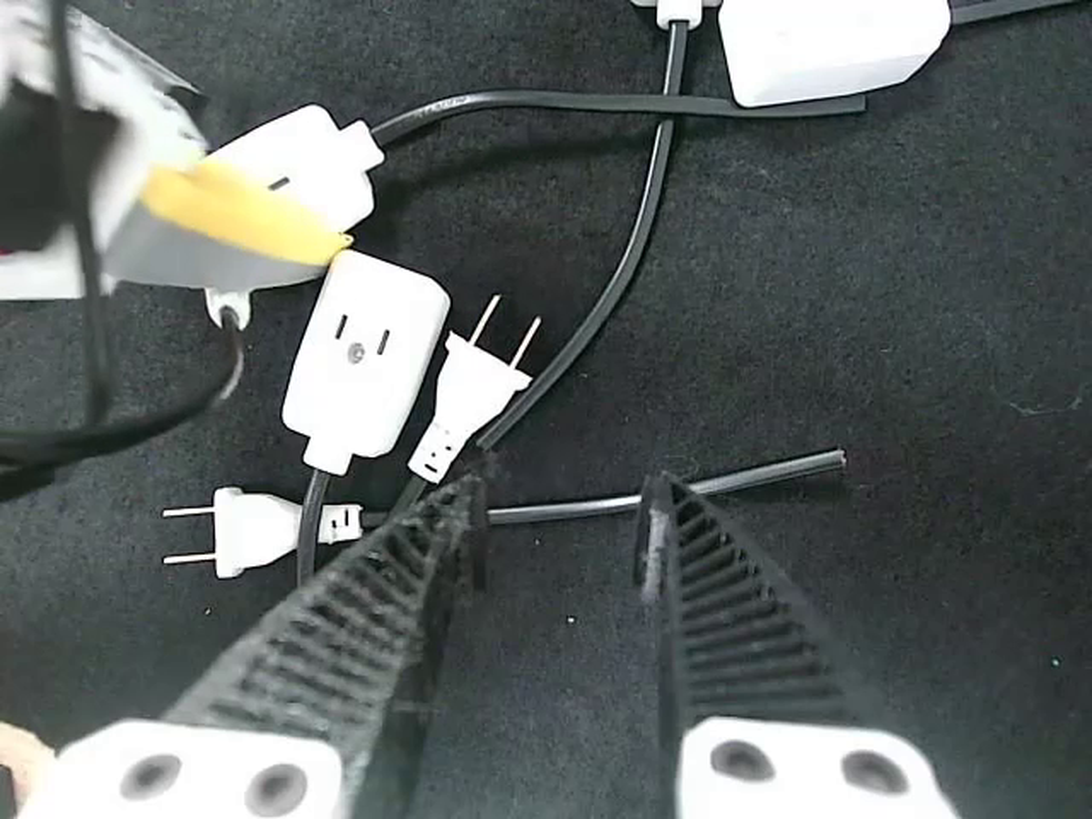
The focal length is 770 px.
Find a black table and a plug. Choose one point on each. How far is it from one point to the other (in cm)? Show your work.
Black table: pixel (922, 309), depth ≈ 20.0 cm
Plug: pixel (466, 389), depth ≈ 20.2 cm
Gap across the image ≈ 11.9 cm
Depth gap = 20.2 − 20.0 = 0.2 cm
Straight-line distance = √(gap across the image² + depth gap²) = √(11.9² + 0.2²) = 11.9 cm
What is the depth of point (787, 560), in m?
0.200
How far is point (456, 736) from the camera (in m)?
0.207
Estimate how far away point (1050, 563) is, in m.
0.194
